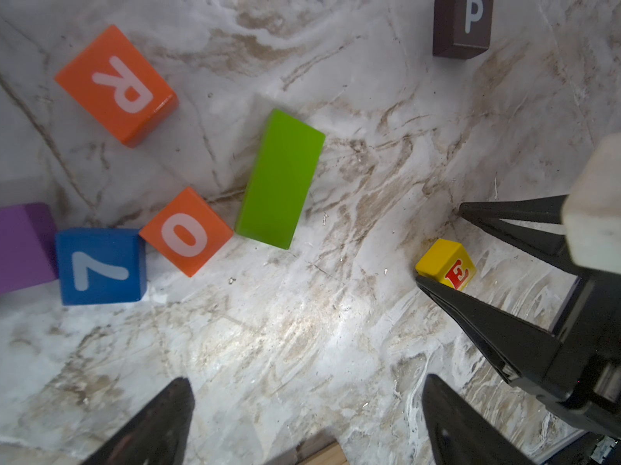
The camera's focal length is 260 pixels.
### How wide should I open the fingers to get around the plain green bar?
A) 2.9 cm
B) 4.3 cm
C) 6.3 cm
A

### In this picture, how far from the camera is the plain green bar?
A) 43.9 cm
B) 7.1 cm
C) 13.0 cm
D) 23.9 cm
C

